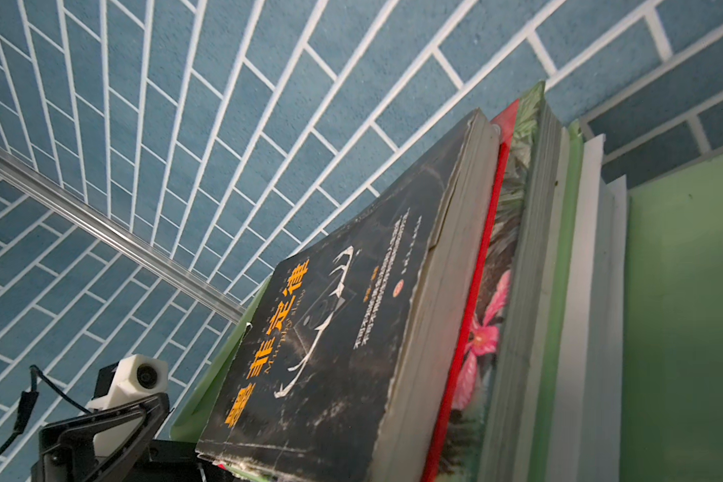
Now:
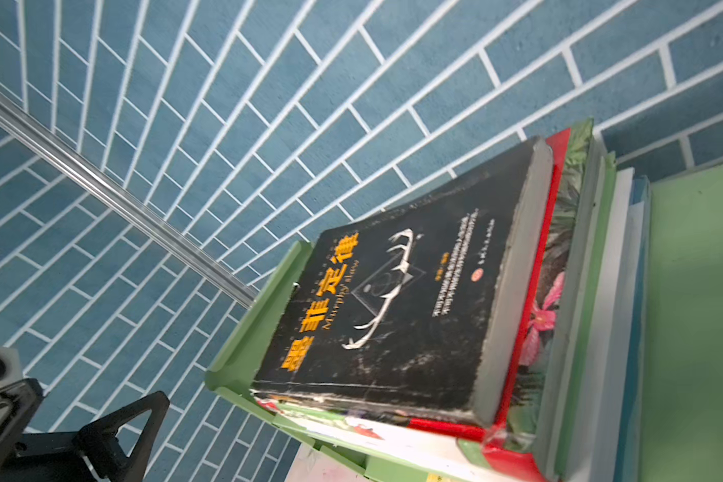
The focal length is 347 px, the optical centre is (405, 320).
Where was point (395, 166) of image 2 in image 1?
[369, 186]
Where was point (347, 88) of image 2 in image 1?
[306, 112]
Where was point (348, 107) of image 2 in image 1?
[311, 131]
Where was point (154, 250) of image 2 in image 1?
[163, 288]
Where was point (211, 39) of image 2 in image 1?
[170, 79]
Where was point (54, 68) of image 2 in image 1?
[49, 128]
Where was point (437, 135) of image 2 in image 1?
[405, 149]
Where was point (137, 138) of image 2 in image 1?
[130, 184]
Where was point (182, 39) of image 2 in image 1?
[145, 84]
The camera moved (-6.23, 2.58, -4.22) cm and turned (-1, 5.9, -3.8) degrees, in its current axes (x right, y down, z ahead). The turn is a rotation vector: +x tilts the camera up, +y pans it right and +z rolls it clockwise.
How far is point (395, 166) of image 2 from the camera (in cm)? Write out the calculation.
In image 1: (369, 186)
Lens distortion: small, but non-square pixels can throw off triangulation
Depth ~ 45.4 cm
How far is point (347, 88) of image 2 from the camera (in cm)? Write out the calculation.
In image 1: (306, 112)
Lens distortion: small, but non-square pixels can throw off triangulation
Depth ~ 39.5 cm
